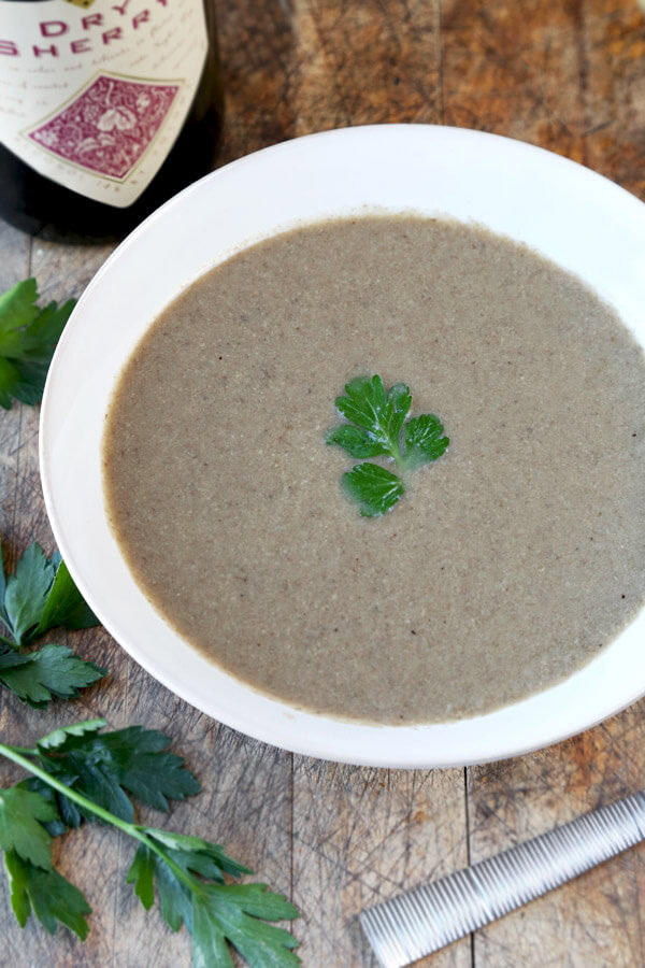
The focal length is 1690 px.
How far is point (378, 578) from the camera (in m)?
0.535
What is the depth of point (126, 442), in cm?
55.8
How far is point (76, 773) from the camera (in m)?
0.535
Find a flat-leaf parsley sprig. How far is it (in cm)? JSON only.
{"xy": [383, 440], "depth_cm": 54.8}
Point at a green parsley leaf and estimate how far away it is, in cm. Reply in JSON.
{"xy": [118, 771], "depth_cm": 53.4}
